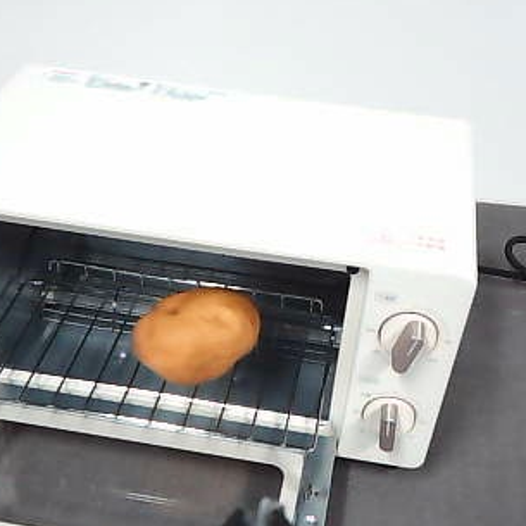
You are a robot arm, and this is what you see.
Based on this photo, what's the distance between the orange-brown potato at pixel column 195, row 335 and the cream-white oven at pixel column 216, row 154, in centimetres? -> 12.8
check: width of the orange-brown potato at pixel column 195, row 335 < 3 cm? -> No
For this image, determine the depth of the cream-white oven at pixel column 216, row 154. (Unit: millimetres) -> 535
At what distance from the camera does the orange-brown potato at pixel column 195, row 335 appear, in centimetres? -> 51.4
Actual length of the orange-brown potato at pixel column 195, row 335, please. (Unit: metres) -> 0.088
